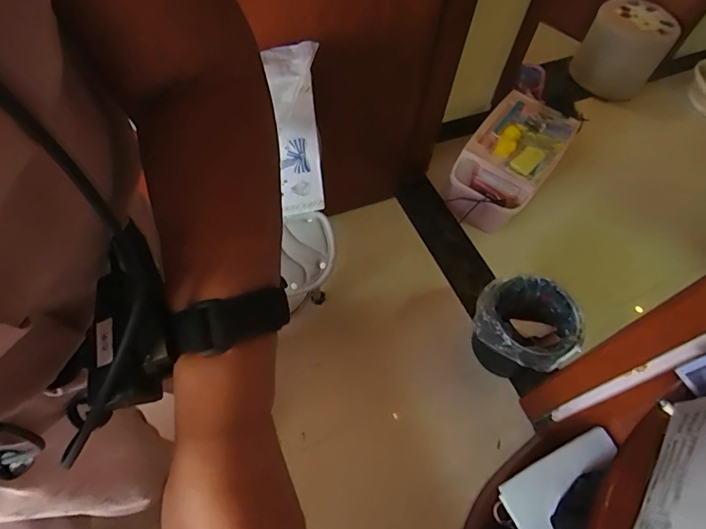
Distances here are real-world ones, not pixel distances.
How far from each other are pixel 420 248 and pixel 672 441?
900 mm

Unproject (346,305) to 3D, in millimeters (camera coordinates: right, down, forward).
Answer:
(-20, 125, 1386)

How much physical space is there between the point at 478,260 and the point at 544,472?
688 mm

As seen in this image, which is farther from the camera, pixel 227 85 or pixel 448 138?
pixel 448 138

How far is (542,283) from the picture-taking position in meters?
1.149

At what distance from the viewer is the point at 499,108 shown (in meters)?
1.531

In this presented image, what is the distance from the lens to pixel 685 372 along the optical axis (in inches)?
25.76

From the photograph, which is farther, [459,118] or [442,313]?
[459,118]

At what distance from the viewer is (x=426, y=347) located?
129.4cm

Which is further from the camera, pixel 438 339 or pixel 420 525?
pixel 438 339

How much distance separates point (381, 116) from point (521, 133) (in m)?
0.495

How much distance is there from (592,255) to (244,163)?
1.908 m

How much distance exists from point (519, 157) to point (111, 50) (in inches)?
55.01

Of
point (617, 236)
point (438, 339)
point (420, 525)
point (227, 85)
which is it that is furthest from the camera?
point (617, 236)

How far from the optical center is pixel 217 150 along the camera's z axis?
0.251 metres

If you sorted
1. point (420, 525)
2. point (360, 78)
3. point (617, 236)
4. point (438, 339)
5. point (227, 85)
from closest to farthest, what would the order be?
point (227, 85) → point (420, 525) → point (438, 339) → point (360, 78) → point (617, 236)

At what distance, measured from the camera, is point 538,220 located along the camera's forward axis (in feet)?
6.477

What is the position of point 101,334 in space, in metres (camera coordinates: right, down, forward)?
(-0.132, 0.037, 0.237)

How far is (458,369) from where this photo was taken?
1.251 metres

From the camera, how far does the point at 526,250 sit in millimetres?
1972

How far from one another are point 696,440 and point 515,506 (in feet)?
1.337

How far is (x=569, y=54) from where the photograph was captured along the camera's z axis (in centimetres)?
210.0

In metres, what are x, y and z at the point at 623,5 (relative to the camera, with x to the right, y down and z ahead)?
(1.028, -0.984, 1.718)
